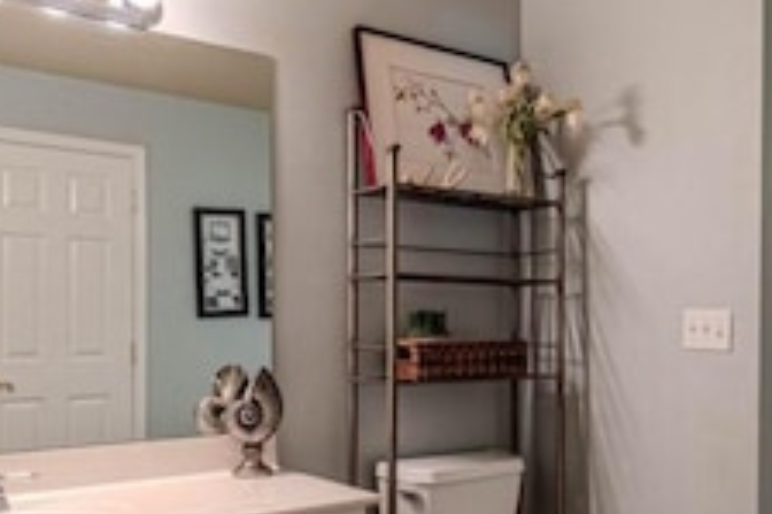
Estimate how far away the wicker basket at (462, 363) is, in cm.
257.6
